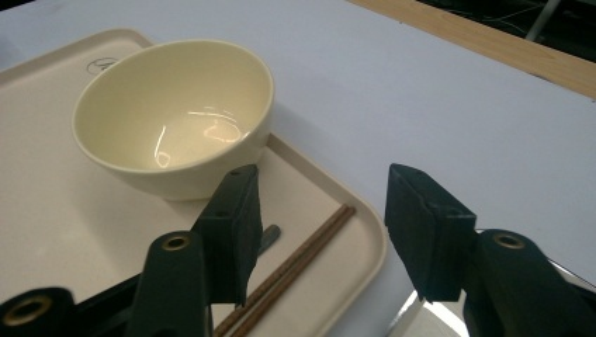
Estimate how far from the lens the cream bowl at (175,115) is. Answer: 0.252 m.
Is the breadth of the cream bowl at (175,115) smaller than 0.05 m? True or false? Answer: False.
